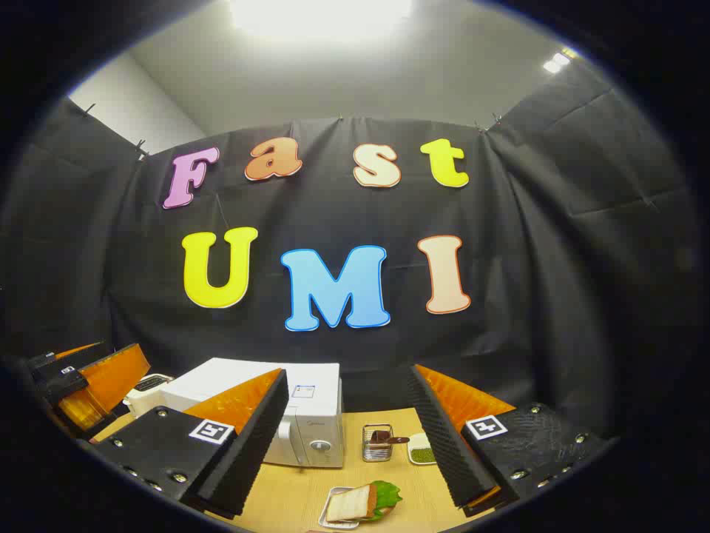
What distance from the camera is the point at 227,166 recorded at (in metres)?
0.778

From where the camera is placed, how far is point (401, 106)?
1671 mm

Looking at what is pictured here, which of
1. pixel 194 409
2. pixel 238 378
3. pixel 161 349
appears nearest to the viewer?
pixel 194 409

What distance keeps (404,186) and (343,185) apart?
23.0 cm

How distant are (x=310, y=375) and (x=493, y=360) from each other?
0.656m

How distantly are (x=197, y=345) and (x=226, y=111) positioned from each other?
7.523ft

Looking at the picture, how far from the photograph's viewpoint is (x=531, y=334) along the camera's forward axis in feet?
2.289

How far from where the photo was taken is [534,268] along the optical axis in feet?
2.334

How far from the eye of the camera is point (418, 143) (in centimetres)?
85.8

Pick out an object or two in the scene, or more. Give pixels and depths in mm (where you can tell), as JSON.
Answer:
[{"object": "wooden table", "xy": [299, 497]}, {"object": "small wire basket", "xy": [377, 443]}, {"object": "microwave oven", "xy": [305, 414], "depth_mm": 356}, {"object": "small tray", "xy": [330, 521]}]

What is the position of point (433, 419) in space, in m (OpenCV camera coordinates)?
(0.040, 0.084, 0.087)

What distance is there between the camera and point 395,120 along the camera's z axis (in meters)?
0.871

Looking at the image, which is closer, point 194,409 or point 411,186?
point 194,409

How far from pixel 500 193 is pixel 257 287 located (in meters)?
1.033

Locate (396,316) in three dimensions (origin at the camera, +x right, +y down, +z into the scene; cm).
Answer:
(13.9, 18.9, 76.8)

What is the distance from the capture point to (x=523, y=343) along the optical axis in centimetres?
70.0

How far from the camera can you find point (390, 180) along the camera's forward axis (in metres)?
0.825

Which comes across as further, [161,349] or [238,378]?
[161,349]
